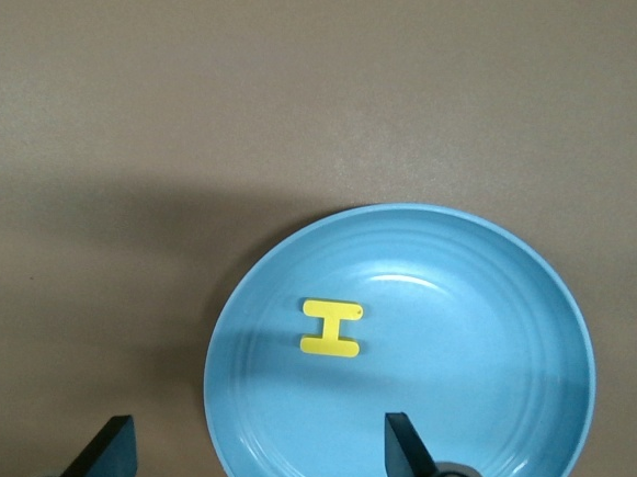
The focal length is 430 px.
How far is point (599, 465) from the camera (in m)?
0.24
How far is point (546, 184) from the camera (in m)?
0.22
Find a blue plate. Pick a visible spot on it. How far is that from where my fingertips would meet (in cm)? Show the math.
Where the fingertips would meet: at (260, 419), depth ≈ 16.4 cm
Blue plate: at (505, 329), depth ≈ 22.5 cm
Forward = object depth − fingertip depth = 22.5 − 16.4 = 6.1 cm
Right of the fingertips ≈ 12.7 cm
Down from the fingertips ≈ -2.5 cm
Straight-line distance = √(forward² + right² + down²) = √(6.1² + 12.7² + (-2.5)²) = 14.3 cm
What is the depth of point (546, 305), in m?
0.21
